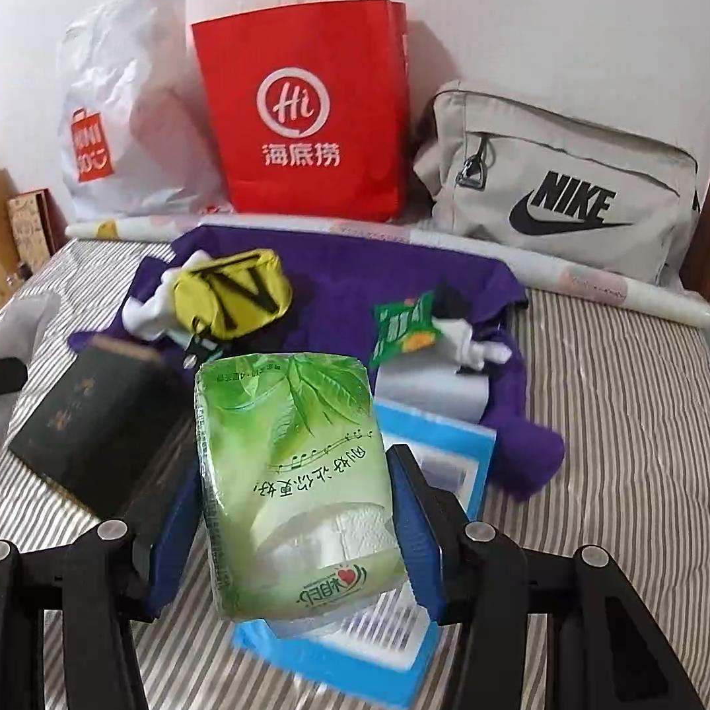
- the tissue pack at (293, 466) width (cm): 5.0
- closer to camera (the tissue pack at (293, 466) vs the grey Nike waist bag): tissue pack
